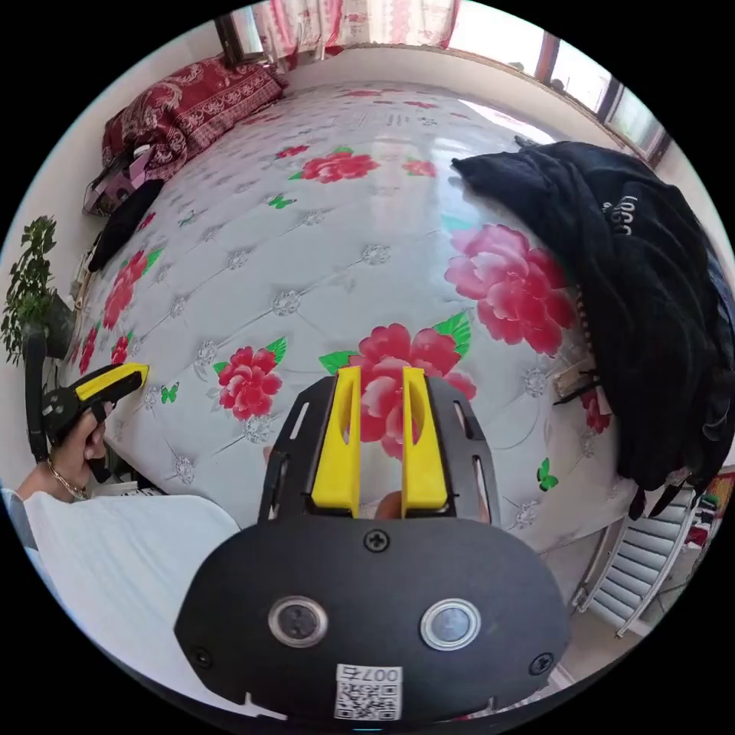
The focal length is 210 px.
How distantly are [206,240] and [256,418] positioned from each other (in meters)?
0.327

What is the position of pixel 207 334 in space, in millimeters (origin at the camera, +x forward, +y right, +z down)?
(222, -202, -54)

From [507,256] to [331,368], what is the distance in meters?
0.272

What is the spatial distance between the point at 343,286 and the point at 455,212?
210mm

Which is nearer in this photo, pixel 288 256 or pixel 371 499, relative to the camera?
pixel 371 499

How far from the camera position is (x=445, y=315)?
213 mm

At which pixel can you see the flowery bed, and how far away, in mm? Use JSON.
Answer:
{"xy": [306, 252], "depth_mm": 237}

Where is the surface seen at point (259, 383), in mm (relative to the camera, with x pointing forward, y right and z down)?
(207, -114, 7)

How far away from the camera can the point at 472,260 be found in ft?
0.743

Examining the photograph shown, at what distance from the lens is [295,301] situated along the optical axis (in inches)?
8.80

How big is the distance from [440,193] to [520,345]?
0.267m

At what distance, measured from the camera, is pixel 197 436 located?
0.646 ft

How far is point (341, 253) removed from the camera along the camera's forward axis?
0.234 meters

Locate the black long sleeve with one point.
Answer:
(651,306)

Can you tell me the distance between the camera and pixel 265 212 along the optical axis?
0.858ft

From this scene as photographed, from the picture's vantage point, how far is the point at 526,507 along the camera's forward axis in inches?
6.62

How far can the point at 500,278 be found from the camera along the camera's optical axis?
0.221m
